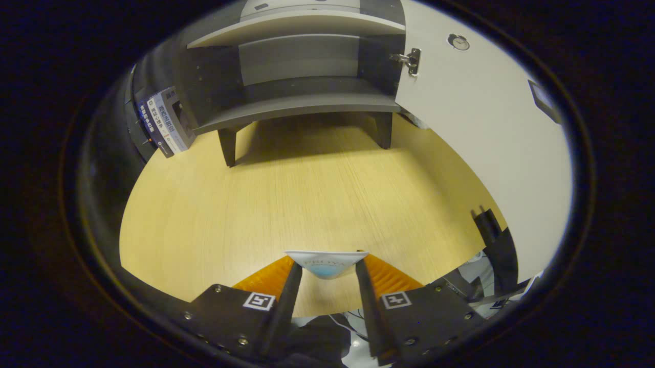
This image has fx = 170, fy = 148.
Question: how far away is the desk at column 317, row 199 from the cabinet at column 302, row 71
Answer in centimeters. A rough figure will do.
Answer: That's roughly 41 cm.

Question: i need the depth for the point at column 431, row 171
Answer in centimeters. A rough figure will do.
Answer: Close to 31 cm.

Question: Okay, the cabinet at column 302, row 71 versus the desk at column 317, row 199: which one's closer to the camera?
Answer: The closer one is the desk.

